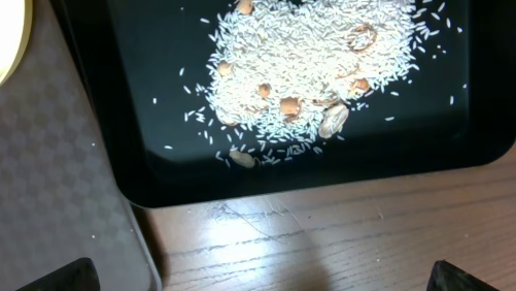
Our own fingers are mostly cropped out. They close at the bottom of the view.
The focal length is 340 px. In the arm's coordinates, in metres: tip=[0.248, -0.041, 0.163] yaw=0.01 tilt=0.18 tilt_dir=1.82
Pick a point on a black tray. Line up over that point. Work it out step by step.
Black tray: pixel (136, 37)
Where the gripper would land: (269, 156)
Error right in the picture: about -0.098 m
Error up in the picture: about 0.089 m
Picture right, in the arm's axes = (cos(yaw), sin(yaw)) = (cos(0.01), sin(0.01)) = (1.000, 0.010)
Picture up, in the arm's axes = (-sin(yaw), cos(yaw)) = (-0.010, 1.000)
Move = error right * picture right + error up * picture up = -0.098 * (1.000, 0.010) + 0.089 * (-0.010, 1.000) = (-0.099, 0.088) m
New position = tip + move = (0.248, -0.041) + (-0.099, 0.088) = (0.149, 0.047) m
Length of the move = sqrt((-0.099)^2 + 0.088^2) = 0.132 m
Lined up before the move (within 0.02 m)? 0.132 >= 0.02, so no
